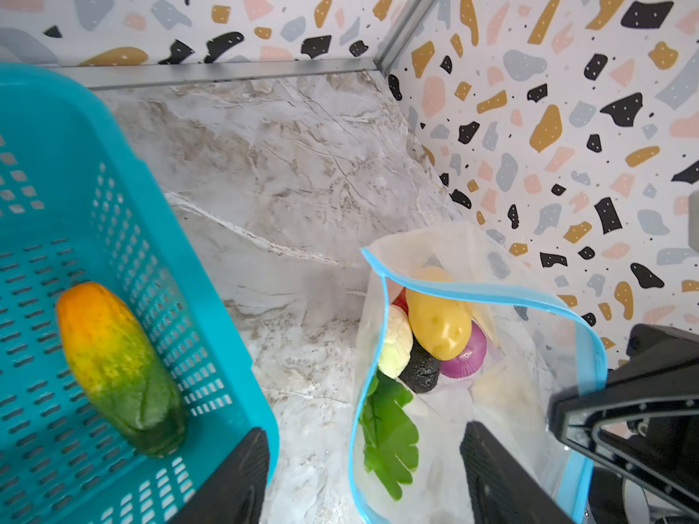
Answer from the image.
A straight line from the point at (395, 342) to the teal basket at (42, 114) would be 281 mm long.
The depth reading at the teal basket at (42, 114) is 189 mm.
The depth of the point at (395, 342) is 266 mm.
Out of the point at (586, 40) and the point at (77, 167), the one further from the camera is the point at (586, 40).
